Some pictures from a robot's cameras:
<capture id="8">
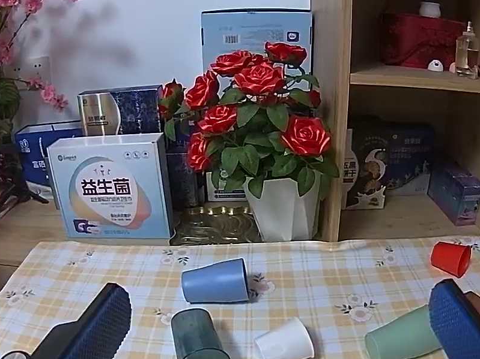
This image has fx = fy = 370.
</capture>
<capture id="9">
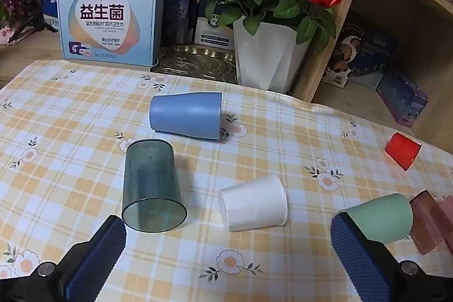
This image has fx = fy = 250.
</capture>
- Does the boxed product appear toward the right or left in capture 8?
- Left
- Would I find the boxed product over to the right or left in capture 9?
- Right
